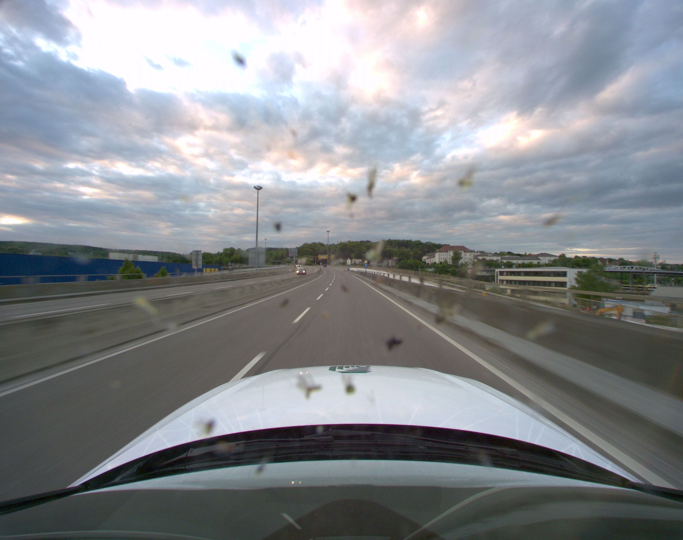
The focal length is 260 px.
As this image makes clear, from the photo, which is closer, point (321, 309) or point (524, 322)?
point (524, 322)

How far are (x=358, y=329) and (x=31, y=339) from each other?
6.17 metres

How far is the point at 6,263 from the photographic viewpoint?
41231 mm

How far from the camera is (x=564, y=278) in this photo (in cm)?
7679

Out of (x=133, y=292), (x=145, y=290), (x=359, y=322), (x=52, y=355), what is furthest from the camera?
(x=145, y=290)

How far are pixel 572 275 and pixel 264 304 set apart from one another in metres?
95.3

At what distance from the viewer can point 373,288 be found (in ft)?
65.4

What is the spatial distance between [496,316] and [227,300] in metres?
10.8

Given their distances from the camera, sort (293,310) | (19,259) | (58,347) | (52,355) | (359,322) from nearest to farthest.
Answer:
(52,355), (58,347), (359,322), (293,310), (19,259)

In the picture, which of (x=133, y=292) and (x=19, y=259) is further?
(x=19, y=259)

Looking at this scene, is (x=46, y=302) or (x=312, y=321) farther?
(x=46, y=302)

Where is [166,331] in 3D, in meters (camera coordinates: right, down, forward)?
(-4.66, 1.62, 6.64)

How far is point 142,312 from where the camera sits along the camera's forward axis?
699cm

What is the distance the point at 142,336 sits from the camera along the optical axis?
603cm

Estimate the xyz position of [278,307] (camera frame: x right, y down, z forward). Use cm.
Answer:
(-281, 160, 1056)

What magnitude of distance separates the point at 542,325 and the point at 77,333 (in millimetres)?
9007

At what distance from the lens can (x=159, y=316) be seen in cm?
754

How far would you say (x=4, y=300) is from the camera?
430 inches

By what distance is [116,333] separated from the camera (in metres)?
5.93

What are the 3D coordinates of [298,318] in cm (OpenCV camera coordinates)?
(-153, 157, 815)

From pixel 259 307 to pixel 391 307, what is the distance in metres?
5.48

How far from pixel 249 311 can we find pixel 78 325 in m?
4.77

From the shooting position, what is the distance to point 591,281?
58605mm
